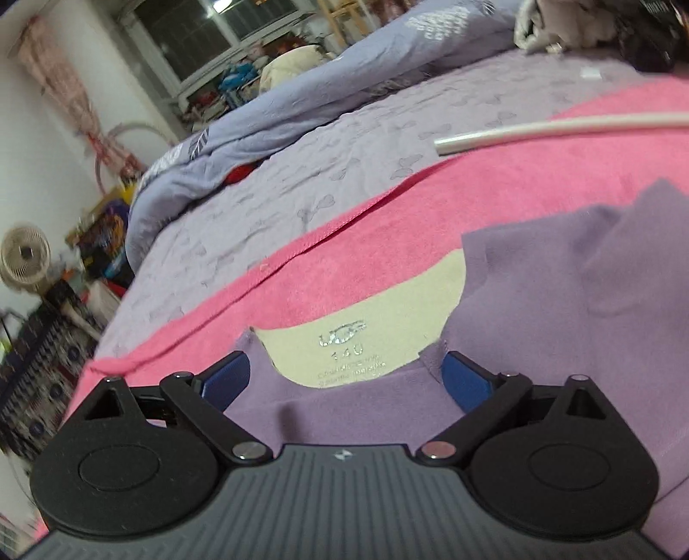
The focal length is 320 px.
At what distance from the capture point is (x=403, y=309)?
19.3 centimetres

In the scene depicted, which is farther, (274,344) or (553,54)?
(553,54)

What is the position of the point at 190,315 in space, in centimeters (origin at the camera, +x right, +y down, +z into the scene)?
(-17.2, 3.8, 32.7)

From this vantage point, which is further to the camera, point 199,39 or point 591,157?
point 199,39

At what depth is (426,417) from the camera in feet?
0.40

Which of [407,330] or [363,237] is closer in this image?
[407,330]

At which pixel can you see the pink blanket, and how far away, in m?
(517, 181), 0.241 m

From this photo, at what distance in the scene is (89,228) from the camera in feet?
4.46

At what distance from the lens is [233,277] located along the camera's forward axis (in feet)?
1.17

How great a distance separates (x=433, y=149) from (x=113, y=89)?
2414 mm

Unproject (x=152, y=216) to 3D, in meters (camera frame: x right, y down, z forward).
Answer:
(-0.519, -0.175, 0.742)

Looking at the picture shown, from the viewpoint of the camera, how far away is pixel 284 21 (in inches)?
81.44

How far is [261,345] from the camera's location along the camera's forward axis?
0.727 feet

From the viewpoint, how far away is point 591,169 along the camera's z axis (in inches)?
8.05

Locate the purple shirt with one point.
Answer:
(560, 302)

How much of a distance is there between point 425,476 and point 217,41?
3.21 metres

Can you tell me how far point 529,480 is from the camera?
4.5cm

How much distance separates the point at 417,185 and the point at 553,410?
27.4 cm

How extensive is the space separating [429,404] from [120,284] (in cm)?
173.1
